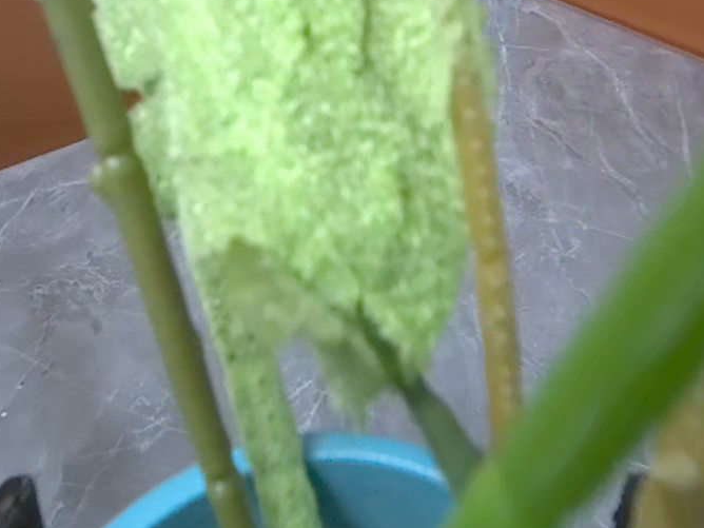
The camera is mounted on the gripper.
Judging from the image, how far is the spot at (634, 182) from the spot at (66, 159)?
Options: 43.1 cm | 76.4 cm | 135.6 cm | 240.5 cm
43.1 cm
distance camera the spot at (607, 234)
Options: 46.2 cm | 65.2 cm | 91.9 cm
46.2 cm
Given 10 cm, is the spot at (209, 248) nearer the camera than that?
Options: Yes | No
Yes
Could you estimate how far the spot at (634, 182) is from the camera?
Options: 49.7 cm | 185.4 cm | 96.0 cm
49.7 cm
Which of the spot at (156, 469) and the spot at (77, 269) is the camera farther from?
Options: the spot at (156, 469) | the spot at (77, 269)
the spot at (77, 269)
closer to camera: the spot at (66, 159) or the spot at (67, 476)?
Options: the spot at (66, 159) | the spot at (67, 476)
the spot at (67, 476)
